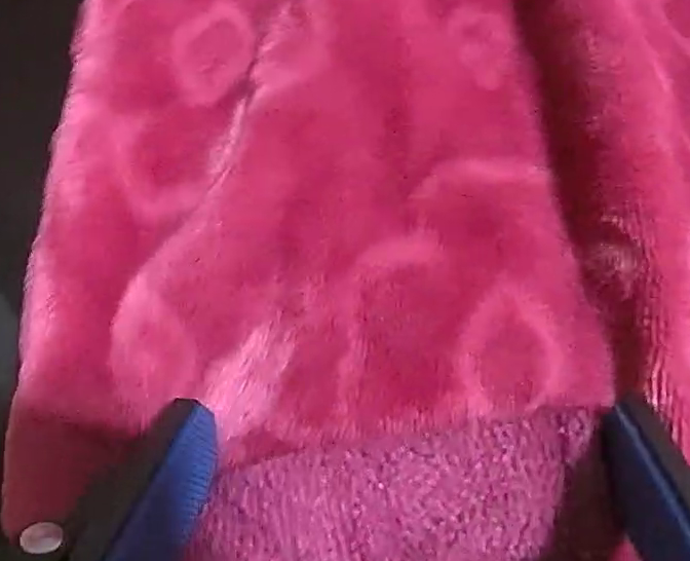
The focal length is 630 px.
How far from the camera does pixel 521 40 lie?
13.9 cm

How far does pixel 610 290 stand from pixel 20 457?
0.122 m

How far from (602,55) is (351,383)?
0.307 ft

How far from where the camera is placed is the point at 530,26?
140 mm

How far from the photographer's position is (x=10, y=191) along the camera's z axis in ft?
0.472

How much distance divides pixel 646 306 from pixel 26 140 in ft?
0.503

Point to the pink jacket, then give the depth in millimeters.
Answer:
(523, 119), 133 millimeters

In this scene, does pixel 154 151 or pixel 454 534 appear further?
pixel 154 151

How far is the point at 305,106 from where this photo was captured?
136 mm

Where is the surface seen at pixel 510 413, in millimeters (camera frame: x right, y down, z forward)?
(30, 25, 110)

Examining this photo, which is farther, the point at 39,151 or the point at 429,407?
the point at 39,151

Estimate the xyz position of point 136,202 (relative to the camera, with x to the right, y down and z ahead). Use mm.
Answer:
(-46, -16, 132)

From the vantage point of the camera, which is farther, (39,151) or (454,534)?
(39,151)

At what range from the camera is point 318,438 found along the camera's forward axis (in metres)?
0.112

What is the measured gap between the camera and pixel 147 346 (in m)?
0.121

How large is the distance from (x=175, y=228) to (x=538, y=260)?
75mm

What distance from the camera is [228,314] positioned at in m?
0.122

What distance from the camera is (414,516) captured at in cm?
10.5

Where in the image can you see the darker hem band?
(389,510)
